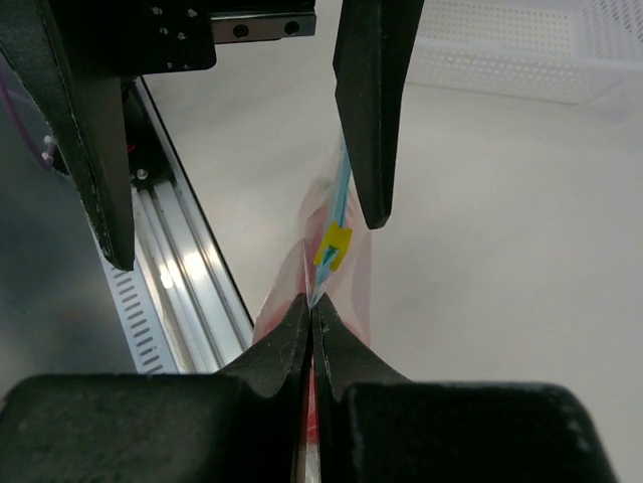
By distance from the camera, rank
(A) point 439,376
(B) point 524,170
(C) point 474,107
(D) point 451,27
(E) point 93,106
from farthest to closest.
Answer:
(D) point 451,27
(C) point 474,107
(B) point 524,170
(A) point 439,376
(E) point 93,106

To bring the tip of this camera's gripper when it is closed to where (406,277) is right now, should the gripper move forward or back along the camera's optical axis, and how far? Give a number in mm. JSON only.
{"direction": "forward", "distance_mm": 308}

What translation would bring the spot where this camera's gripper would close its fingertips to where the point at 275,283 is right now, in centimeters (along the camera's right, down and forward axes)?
(-4.8, 2.4, 30.2)

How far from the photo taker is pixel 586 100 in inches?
21.02

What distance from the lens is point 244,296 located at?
44.8 cm

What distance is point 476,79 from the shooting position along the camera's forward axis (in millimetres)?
527

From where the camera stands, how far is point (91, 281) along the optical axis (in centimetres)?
45.5

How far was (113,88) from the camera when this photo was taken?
0.124m

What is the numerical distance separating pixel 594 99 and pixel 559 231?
0.231 metres

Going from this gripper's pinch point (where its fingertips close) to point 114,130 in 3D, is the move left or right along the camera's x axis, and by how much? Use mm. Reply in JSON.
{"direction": "left", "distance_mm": 58}

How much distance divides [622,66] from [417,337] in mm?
388

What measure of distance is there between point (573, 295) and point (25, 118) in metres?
0.748

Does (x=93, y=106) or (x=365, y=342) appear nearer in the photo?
(x=93, y=106)

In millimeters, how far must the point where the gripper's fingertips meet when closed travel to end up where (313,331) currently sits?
45

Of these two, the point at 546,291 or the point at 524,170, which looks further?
the point at 524,170

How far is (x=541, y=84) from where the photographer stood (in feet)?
1.684

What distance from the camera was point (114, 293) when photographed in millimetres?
448

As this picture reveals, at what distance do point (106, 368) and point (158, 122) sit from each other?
1.069 feet

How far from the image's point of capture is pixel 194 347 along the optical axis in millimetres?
425

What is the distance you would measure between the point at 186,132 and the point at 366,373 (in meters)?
0.529

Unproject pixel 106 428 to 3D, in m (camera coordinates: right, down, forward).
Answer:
(-0.017, 0.015, 0.031)

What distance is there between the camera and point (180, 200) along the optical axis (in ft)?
1.622

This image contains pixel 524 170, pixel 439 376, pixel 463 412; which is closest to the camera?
pixel 463 412

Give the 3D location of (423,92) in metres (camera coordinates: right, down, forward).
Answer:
(0.146, -0.219, 0.562)

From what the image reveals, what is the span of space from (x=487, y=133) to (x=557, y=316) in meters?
0.254

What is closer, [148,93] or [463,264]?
[463,264]

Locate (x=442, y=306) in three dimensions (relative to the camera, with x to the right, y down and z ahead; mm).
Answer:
(137, 69, 444)
